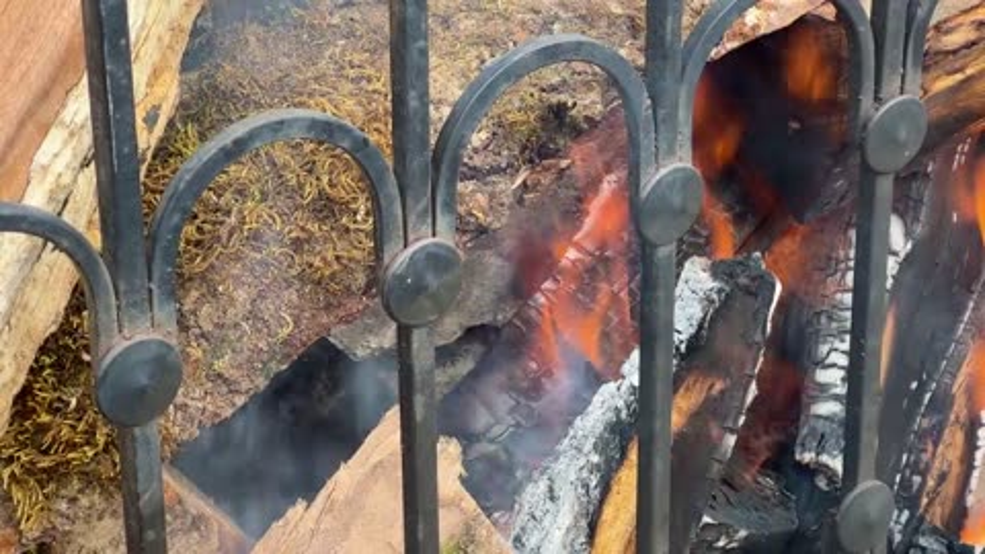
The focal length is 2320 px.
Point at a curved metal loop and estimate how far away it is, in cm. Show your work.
Position in the image: (234, 150)
Edges: (150, 228), (378, 148)
Span in the image = sqrt((378 - 150)^2 + (228 - 148)^2) = 242 px
Actual span ≈ 10.0 cm
Distance = focal length * actual span / span in the image = 2320 * 10.0 / 242 = 95.9 cm
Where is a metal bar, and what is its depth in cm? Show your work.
Position in the image: (869, 327)
Edges: (852, 487), (877, 175)
Span in the image = sqrt((877 - 852)^2 + (487 - 175)^2) = 313 px
Actual span ≈ 15.5 cm
Distance = focal length * actual span / span in the image = 2320 * 15.5 / 313 = 114.9 cm
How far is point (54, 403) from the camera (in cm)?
111.5
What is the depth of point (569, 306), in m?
1.276
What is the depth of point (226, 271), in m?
1.160
